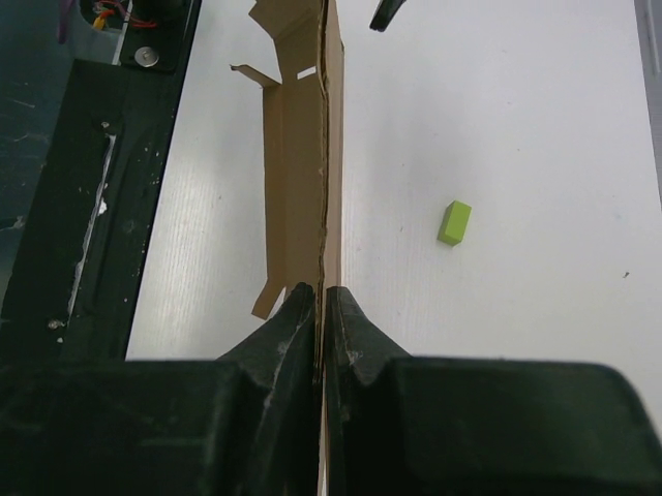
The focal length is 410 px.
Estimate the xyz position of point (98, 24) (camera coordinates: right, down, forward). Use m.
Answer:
(-0.302, -0.291, 0.529)

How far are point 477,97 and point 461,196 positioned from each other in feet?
0.533

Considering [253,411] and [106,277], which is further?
[106,277]

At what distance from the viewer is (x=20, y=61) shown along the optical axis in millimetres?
503

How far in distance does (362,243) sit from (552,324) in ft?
0.883

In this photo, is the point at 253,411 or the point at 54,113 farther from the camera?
the point at 54,113

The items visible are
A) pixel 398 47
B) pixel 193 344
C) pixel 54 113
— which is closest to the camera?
pixel 193 344

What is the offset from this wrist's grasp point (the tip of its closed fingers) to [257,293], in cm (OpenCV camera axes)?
(-8.1, 3.9, 32.6)

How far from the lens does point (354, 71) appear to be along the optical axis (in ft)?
1.874

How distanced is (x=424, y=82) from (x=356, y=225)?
0.806ft

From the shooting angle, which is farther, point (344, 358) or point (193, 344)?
point (193, 344)

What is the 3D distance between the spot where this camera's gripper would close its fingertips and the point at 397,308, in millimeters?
362

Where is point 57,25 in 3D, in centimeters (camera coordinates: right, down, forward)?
(-35.2, -28.5, 52.2)

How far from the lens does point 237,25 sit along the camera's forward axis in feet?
1.850

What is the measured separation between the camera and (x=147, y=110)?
0.511m

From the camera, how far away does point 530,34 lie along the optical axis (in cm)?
63.8

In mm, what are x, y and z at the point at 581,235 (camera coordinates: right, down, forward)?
(353, -13, 561)

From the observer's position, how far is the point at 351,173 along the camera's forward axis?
53.1 centimetres

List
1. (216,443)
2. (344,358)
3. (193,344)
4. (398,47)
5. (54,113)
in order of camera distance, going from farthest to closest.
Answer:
(398,47)
(54,113)
(193,344)
(344,358)
(216,443)

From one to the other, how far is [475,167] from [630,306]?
0.281m

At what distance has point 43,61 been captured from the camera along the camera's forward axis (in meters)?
0.507

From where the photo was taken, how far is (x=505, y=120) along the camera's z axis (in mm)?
590

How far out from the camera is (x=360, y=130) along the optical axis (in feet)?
1.801

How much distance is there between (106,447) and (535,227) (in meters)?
0.604

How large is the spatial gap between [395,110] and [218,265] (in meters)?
0.320

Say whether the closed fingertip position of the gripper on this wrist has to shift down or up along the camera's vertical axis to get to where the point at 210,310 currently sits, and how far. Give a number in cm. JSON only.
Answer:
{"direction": "down", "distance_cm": 5.7}

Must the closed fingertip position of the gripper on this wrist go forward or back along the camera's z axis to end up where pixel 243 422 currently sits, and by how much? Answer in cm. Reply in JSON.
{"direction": "back", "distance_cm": 11.2}
